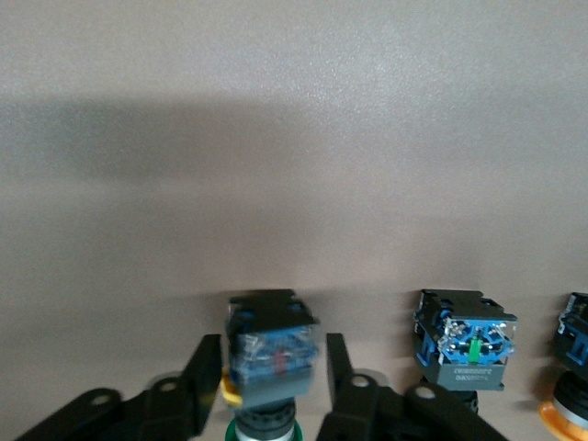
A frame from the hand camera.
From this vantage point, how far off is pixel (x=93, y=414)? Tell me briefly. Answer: Around 9.9 cm.
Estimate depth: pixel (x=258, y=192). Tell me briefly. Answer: Around 15.3 cm.
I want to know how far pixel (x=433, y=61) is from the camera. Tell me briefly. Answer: Looks like 14.3 cm.
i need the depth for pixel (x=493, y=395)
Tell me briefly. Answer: Roughly 20.3 cm from the viewpoint.
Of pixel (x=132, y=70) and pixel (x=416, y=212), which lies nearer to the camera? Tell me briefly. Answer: Going with pixel (x=132, y=70).
